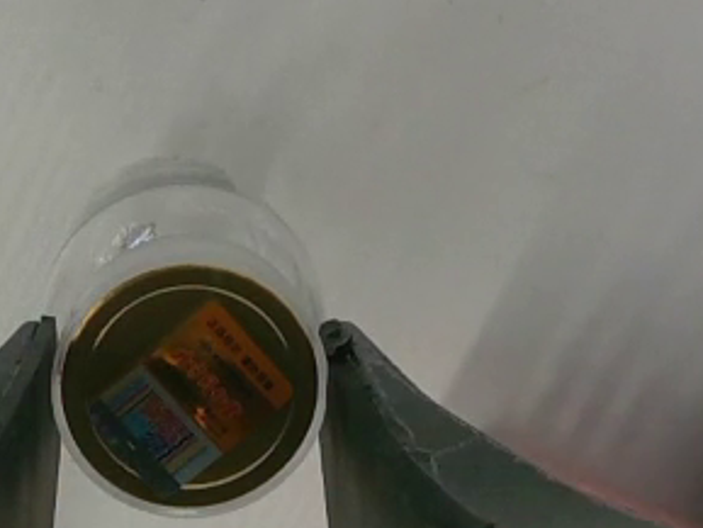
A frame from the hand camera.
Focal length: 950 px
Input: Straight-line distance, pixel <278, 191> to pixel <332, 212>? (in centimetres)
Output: 1.7 centimetres.
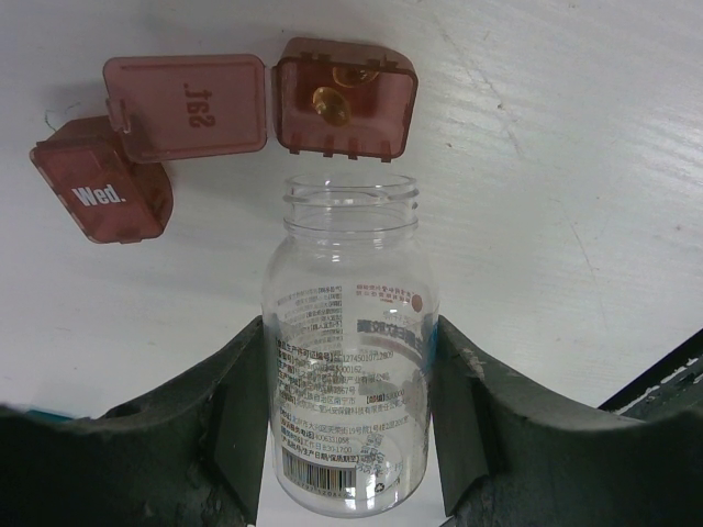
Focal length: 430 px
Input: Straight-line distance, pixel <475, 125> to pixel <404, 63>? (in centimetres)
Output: 3.7 centimetres.
